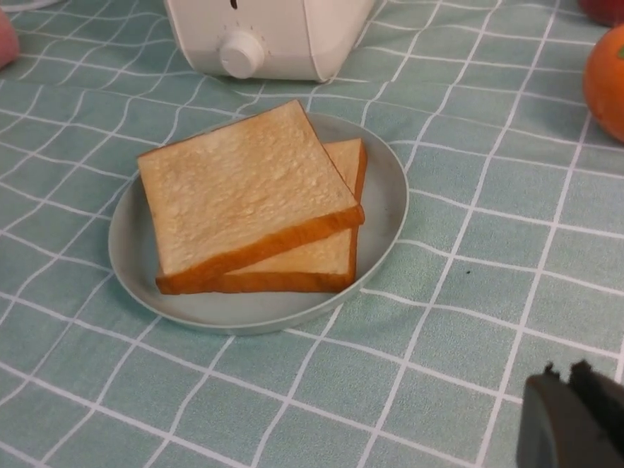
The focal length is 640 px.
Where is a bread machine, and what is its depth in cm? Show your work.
Location: (272, 39)
Opposite edges: (176, 41), (355, 41)
Span in pixels = 355 - 176 = 179 px
True span ~ 13.6 cm
Distance from the camera = focal length * true span / span in pixels = 640 * 13.6 / 179 = 48.6 cm
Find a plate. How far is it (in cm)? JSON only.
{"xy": [222, 313], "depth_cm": 36.5}
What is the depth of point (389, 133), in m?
0.44
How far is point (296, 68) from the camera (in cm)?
47.6
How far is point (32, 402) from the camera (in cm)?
34.7
